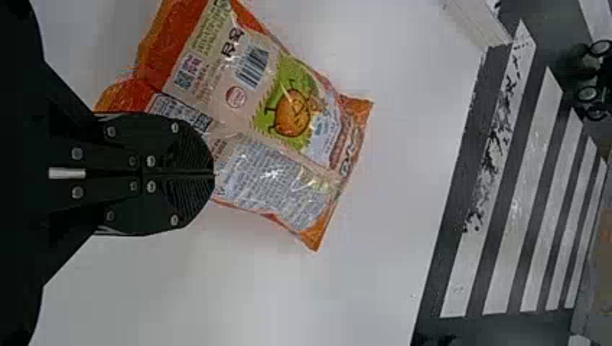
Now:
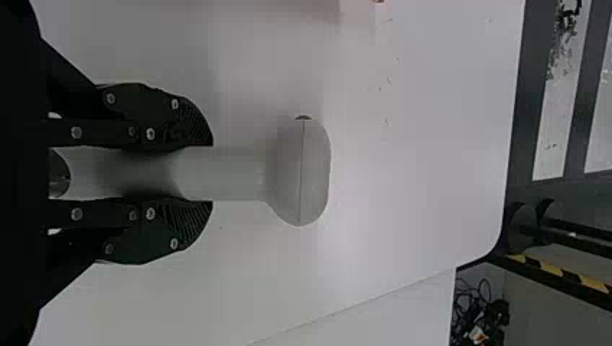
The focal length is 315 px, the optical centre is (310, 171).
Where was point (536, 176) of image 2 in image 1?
[443, 313]
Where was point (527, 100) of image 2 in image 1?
[445, 248]
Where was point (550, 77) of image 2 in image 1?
[465, 230]
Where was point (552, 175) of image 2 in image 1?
[456, 313]
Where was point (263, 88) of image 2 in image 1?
out of view
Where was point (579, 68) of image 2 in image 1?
[487, 227]
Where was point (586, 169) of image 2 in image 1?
[484, 311]
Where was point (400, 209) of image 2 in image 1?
out of view
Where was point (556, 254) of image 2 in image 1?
out of view
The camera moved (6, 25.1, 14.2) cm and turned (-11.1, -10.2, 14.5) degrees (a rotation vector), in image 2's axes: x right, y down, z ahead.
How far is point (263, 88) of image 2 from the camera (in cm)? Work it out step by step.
In image 1: out of view, so can't triangulate
Estimated depth: about 22.8 cm
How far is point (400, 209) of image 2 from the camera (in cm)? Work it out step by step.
In image 1: out of view, so can't triangulate
Estimated depth: about 32.0 cm
